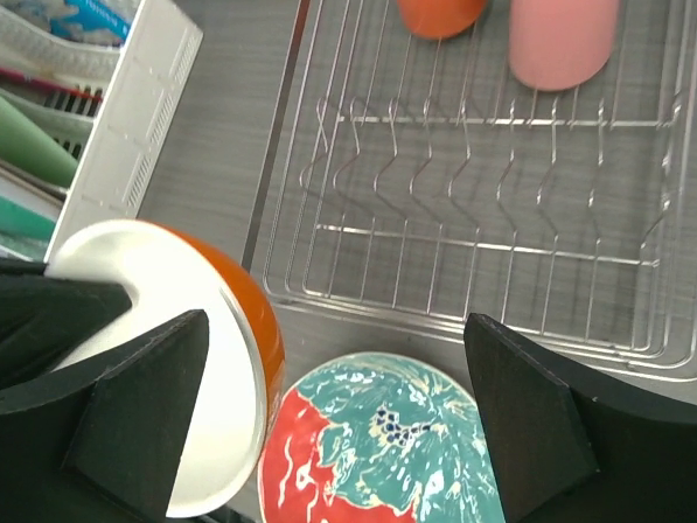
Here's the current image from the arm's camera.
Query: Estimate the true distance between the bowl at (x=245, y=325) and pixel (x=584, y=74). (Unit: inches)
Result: 13.3 inches
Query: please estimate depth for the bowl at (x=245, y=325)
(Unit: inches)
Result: 5.9 inches
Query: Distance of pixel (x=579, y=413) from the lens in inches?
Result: 3.0 inches
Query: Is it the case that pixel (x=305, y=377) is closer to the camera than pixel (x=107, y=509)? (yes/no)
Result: no
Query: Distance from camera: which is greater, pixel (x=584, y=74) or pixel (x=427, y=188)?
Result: pixel (x=427, y=188)
